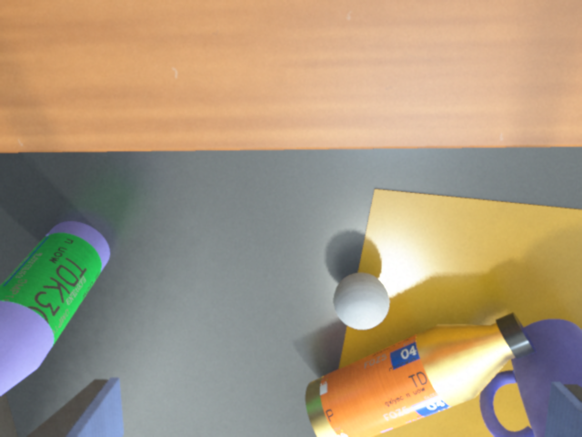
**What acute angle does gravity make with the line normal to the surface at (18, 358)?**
71 degrees.

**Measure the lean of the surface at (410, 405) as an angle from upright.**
77 degrees.

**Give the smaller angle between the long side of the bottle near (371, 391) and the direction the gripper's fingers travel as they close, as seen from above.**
37 degrees.

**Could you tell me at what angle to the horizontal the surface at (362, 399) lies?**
49 degrees.

